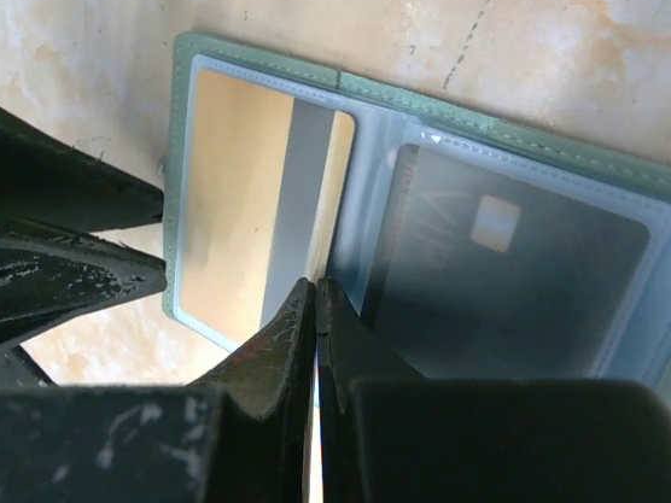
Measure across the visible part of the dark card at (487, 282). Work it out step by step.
True size ≈ 5.5 cm
Endpoints: (378, 246), (611, 324)
Size in the image = sqrt((611 - 378)^2 + (324 - 246)^2) = 246 px
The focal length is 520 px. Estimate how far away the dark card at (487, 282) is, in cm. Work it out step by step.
Distance = focal length * true size / size in the image = 520 * 5.5 / 246 = 11.6 cm
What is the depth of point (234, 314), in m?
0.17
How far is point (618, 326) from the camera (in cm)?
10.7
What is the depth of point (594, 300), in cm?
10.9
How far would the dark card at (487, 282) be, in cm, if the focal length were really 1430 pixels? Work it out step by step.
Distance = focal length * true size / size in the image = 1430 * 5.5 / 246 = 32.0 cm
